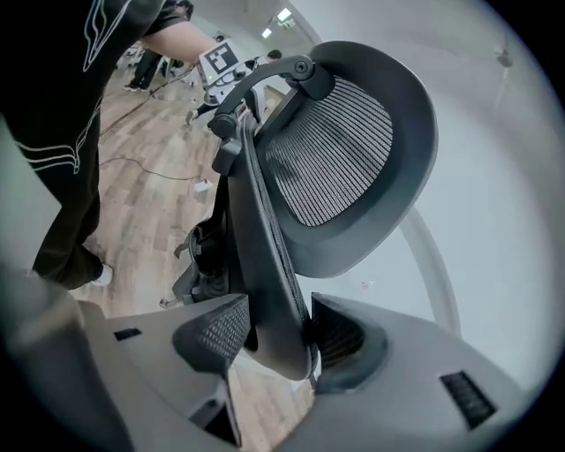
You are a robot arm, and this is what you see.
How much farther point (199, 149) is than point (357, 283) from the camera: 53.0 cm.
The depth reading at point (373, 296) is 84.0 cm.
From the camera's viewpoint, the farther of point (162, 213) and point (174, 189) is point (174, 189).
